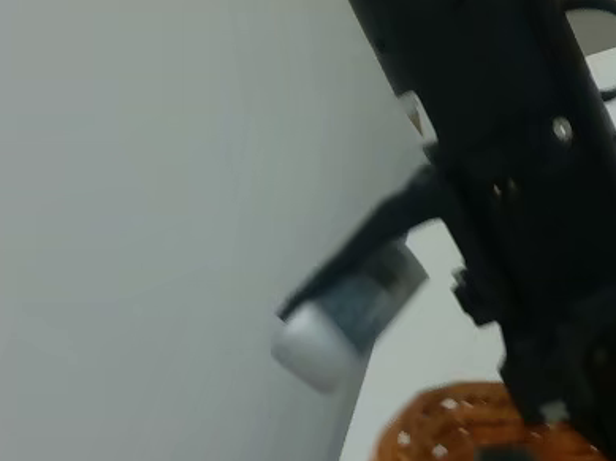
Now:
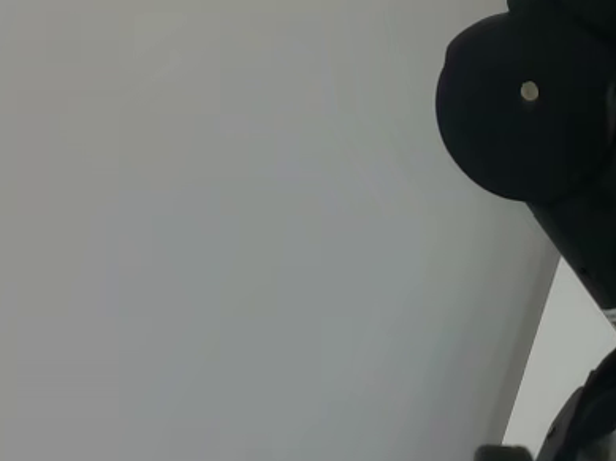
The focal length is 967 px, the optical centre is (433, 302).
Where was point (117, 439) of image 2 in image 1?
out of view
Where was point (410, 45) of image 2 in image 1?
out of view
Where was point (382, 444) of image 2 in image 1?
[237, 397]
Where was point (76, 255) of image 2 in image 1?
out of view
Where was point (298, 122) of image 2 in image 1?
[137, 61]
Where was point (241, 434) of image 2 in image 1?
[82, 392]
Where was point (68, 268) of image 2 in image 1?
out of view
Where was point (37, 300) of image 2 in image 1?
out of view
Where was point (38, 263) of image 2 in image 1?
out of view
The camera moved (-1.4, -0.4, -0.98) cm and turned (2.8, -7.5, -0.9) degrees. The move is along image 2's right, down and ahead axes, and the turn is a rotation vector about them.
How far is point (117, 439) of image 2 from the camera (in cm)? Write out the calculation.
Same point in image 1: out of view, so can't triangulate
Depth by eye ≈ 63.0 cm
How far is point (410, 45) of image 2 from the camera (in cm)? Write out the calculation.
Same point in image 1: out of view, so can't triangulate
Depth by eye ≈ 89.9 cm
